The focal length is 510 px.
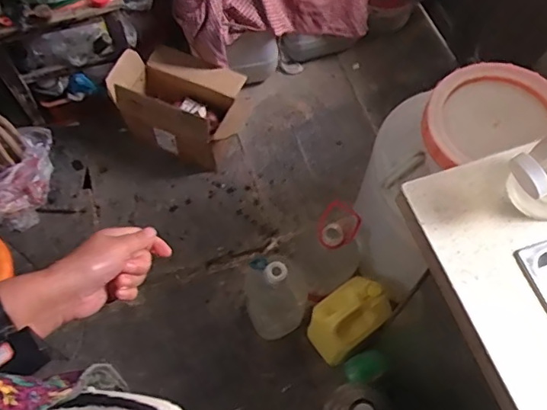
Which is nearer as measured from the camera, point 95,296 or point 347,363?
point 95,296

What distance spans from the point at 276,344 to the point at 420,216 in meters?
0.765

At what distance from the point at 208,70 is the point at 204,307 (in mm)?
732

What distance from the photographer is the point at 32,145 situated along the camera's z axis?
1.617 metres

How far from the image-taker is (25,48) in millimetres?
1476

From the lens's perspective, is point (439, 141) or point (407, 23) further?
point (407, 23)

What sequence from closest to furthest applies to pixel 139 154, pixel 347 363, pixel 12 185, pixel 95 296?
1. pixel 95 296
2. pixel 347 363
3. pixel 12 185
4. pixel 139 154

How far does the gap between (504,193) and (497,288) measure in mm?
149

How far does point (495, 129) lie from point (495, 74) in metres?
0.114

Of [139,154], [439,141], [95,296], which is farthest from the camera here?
[139,154]

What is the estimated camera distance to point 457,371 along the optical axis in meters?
1.241

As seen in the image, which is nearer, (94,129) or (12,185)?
(12,185)

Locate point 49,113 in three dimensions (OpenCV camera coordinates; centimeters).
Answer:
(-73.1, -30.0, 167.4)

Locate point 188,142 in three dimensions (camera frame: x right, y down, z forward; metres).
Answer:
(-0.263, -0.192, 1.586)

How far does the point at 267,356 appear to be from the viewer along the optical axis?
1.398 meters

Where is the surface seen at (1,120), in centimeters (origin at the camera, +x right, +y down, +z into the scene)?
(-85.1, -26.6, 160.4)

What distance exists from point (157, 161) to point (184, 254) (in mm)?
338

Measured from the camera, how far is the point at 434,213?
774 mm

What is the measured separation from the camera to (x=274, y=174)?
5.508 ft

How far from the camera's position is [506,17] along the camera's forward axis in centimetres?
163.3

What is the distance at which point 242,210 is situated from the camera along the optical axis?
63.60 inches

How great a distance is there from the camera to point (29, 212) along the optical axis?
5.082ft

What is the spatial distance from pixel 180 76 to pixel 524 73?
1.012 m
